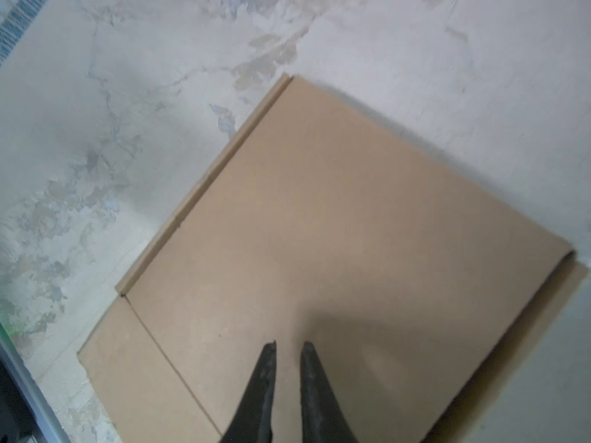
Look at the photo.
Operator: camera to the point at (524, 78) distance pls
Use inches.
Robot: It's about 6.3 inches away.
Operator: Does the point at (88, 155) lie farther from the camera than the point at (275, 208)?
Robot: Yes.
Operator: Please compute the straight-line distance between the point at (497, 213) and the point at (275, 208). Use inches.
Robot: roughly 3.8 inches
Operator: Estimate the distance that separates the point at (156, 45) and the point at (448, 89). Use inches.
Robot: 10.2 inches or so.
Operator: Distance, the point at (88, 155) to the point at (87, 172) (inches)?
Robot: I'd say 0.7 inches.
